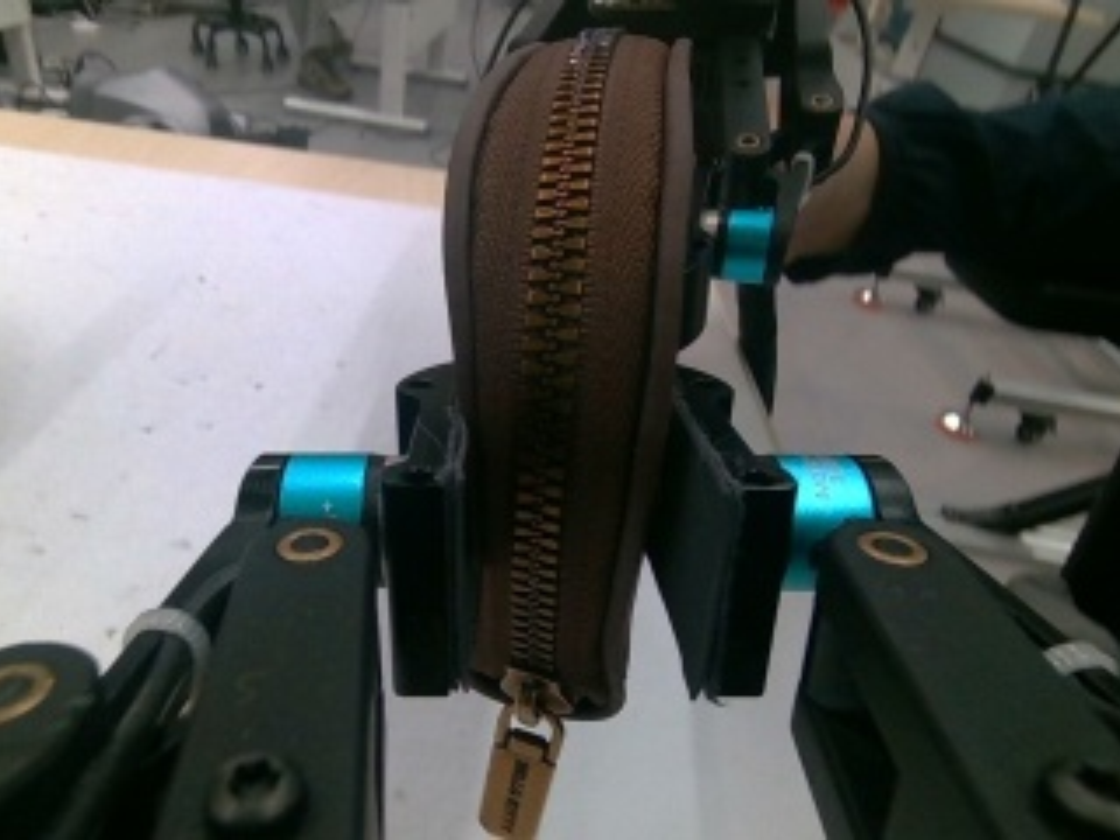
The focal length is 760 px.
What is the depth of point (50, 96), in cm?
213.8
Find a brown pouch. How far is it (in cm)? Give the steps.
Position in the image: (568, 166)
Endpoints: (456, 374), (673, 374)
Span in the image = 673 - 456 = 217 px
True span ≈ 2.5 cm
Depth = focal length × true span / span in the image = 760 × 2.5 / 217 = 8.8 cm
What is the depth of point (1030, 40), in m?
2.382
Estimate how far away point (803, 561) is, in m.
0.082
